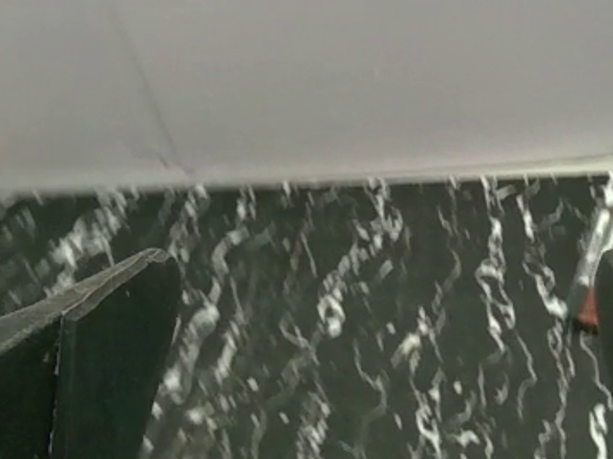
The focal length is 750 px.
Find the real distance, not the image one, between pixel (x=102, y=95) and pixel (x=415, y=135). Answer in centimeters. Answer: approx. 35.1 cm
Can you tell how far pixel (x=385, y=273) is from the camera (centimeters)? Answer: approx. 75.9 cm
what is distance of pixel (x=415, y=135) to the camera
Answer in centimeters. Answer: approx. 82.8 cm
For this image, determine the depth of pixel (x=399, y=299). Answer in centimeters. Answer: approx. 73.5 cm
How far off is pixel (x=102, y=95) from whoever took this picture (centimeters)? Answer: approx. 86.9 cm
Depth estimate for pixel (x=218, y=282), please. Answer in centimeters. Answer: approx. 80.8 cm
